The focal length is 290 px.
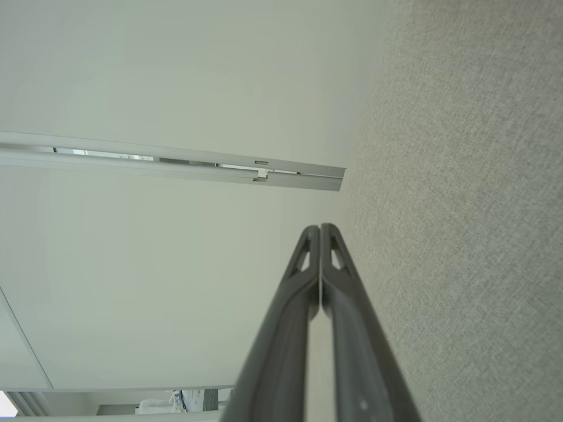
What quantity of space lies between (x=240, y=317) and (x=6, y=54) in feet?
3.093

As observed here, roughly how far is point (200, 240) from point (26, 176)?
45.2 cm

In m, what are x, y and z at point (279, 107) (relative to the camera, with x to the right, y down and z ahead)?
(-0.004, -0.248, 0.697)

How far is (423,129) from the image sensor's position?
21.6 cm

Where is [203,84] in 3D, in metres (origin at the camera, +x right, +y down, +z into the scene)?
(-0.175, -0.285, 0.668)

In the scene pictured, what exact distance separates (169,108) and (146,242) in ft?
1.315

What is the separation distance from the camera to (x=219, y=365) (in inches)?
47.69

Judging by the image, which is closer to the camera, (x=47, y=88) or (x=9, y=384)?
(x=47, y=88)

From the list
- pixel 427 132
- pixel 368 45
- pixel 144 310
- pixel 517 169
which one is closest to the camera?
pixel 517 169

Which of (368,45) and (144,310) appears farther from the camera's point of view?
(144,310)

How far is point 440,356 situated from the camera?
0.176 meters

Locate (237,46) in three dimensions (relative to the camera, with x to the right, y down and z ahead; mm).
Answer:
(-95, -355, 630)

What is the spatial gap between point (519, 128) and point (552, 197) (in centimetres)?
4.0

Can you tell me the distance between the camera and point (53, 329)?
3.435 feet

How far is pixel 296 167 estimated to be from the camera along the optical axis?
780 mm

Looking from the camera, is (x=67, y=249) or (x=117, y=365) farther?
(x=117, y=365)

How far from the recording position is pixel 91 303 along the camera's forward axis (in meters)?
0.991

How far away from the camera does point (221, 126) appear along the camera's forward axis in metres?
0.718

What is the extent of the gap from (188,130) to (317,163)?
331 millimetres

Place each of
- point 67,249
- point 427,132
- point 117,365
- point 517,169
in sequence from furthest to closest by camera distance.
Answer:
point 117,365
point 67,249
point 427,132
point 517,169

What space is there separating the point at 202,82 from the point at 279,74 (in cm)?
17.5

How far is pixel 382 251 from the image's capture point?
0.265 m

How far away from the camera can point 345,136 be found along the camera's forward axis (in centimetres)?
73.7
